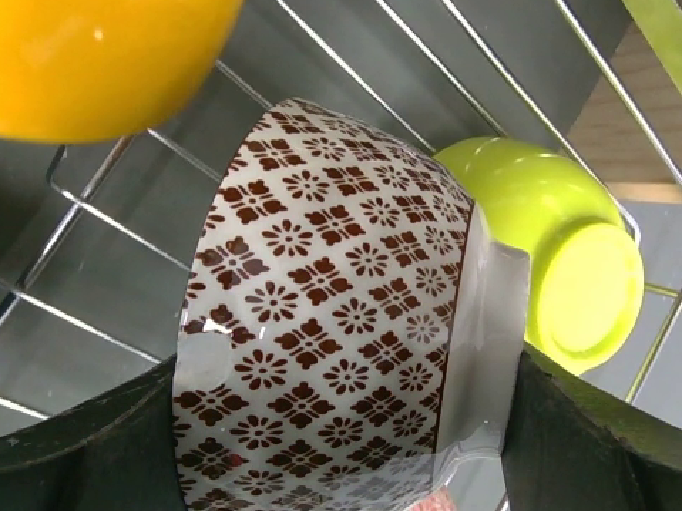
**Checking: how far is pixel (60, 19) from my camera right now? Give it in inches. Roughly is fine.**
3

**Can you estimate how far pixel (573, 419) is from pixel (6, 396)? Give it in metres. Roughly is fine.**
0.18

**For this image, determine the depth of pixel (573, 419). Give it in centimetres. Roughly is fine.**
9

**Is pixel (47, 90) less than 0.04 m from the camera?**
No

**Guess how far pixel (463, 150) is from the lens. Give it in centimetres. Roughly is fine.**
22

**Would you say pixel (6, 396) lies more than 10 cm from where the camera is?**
Yes

